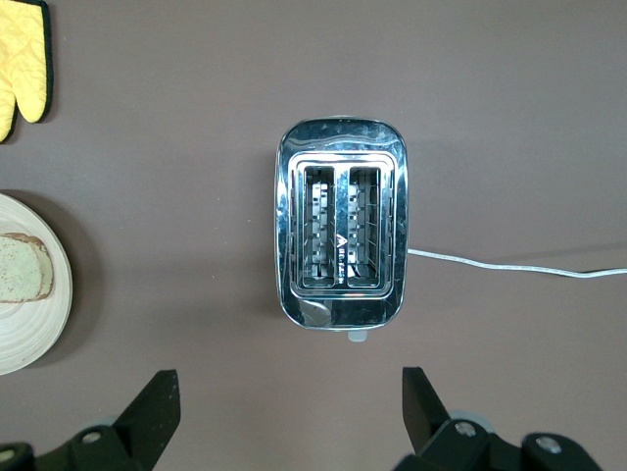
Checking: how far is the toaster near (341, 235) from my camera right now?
44.0 centimeters
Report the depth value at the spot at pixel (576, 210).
61.7 centimeters
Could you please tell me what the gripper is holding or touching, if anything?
Nothing
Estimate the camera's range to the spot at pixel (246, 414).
65.3 centimeters
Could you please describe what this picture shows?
A shiny metal toaster with a white cord sits on a plain grey-brown surface, with a plate of bread and part of an oven mitt at the left and black gripper parts at the bottom.
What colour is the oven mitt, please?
Yellow with dark trim
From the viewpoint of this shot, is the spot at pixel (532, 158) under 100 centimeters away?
yes
